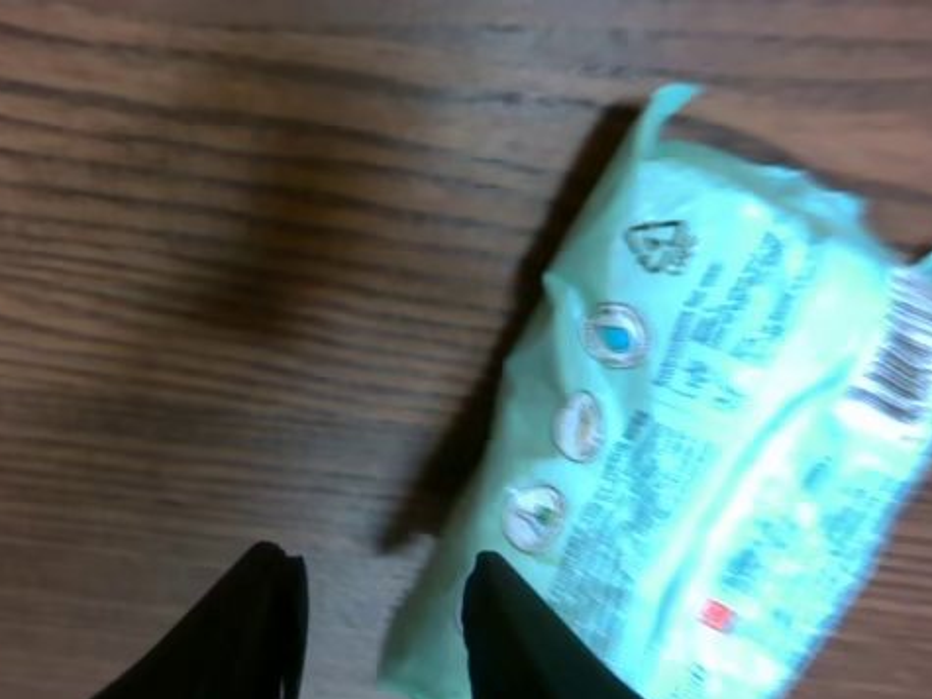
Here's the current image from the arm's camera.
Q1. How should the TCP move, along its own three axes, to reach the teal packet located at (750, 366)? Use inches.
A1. 2.5 to the right, 0.9 up, 1.0 forward

